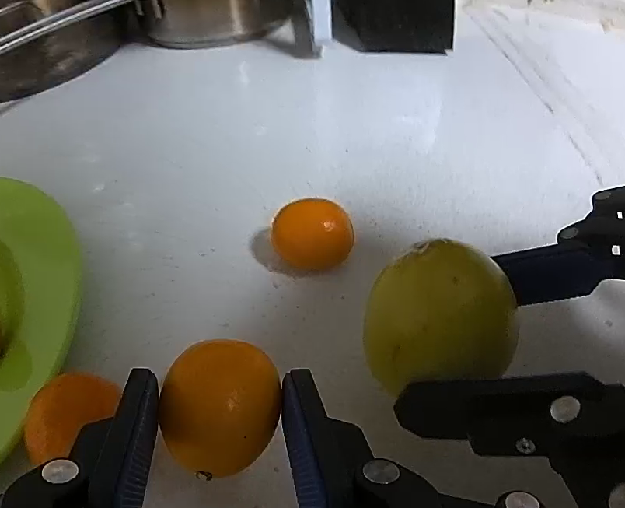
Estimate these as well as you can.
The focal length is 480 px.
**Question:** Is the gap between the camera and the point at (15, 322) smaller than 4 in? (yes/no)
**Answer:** no

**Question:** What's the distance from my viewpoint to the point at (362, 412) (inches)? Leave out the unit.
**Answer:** 6.7

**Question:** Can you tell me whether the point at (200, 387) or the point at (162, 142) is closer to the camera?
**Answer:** point at (200, 387)

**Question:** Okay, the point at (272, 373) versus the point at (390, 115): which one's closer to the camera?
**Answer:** point at (272, 373)

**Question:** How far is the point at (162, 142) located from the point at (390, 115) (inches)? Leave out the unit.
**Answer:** 6.0

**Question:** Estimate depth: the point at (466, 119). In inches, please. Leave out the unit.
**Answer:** 12.2

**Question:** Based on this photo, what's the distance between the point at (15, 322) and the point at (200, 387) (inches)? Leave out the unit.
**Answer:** 4.9

